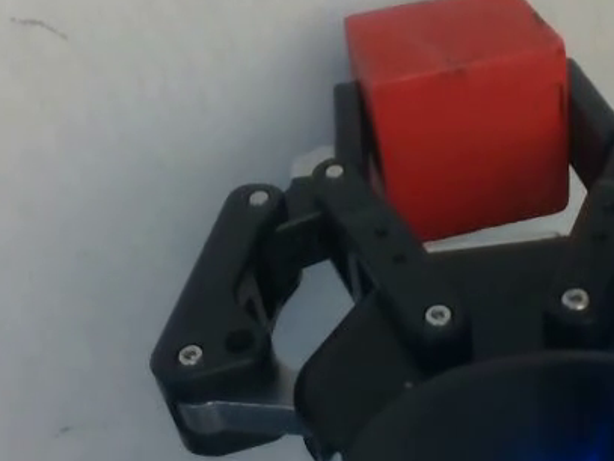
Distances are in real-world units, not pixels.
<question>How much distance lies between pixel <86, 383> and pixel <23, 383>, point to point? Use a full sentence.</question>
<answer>A string stretched from pixel <86, 383> to pixel <23, 383> would measure 0.9 in.</answer>
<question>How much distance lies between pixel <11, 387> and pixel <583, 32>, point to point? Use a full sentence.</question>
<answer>A string stretched from pixel <11, 387> to pixel <583, 32> would measure 9.6 in.</answer>
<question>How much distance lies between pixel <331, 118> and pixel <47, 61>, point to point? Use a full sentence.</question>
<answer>A string stretched from pixel <331, 118> to pixel <47, 61> would measure 3.7 in.</answer>
